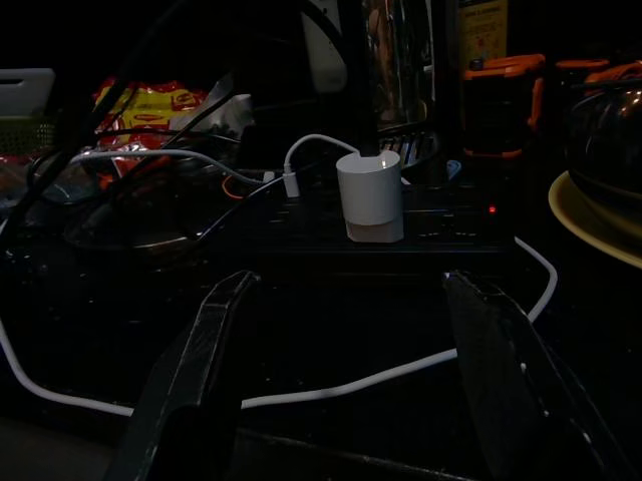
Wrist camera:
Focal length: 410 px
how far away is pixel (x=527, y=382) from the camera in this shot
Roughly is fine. about 7 centimeters
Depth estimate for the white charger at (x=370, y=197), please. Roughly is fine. about 22 centimeters
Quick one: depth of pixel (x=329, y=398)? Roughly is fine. about 17 centimeters
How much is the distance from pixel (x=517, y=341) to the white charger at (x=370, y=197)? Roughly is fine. about 15 centimeters
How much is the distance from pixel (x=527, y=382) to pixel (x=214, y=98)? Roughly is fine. about 52 centimeters
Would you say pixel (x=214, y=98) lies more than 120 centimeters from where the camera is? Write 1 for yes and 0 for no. 0
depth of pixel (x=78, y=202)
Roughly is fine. about 44 centimeters
